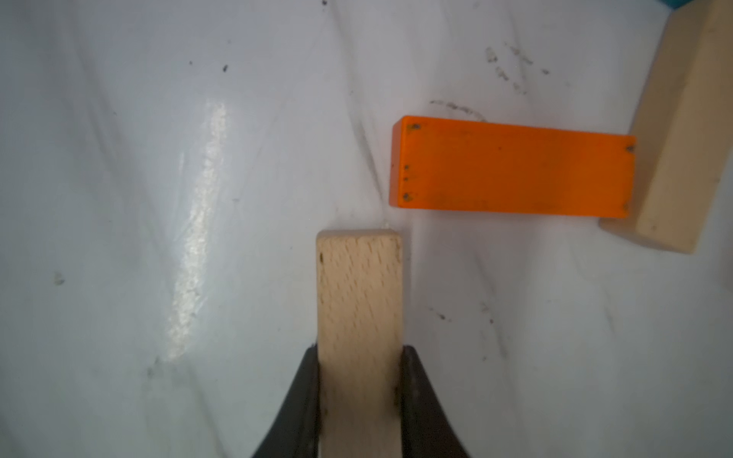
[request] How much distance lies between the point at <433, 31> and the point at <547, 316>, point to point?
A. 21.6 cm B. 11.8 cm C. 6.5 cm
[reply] B
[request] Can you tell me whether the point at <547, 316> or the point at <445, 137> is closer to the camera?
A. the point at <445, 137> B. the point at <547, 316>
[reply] A
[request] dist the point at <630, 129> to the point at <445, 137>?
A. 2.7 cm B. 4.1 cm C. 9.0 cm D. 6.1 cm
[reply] C
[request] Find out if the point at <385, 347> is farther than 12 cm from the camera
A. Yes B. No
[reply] B
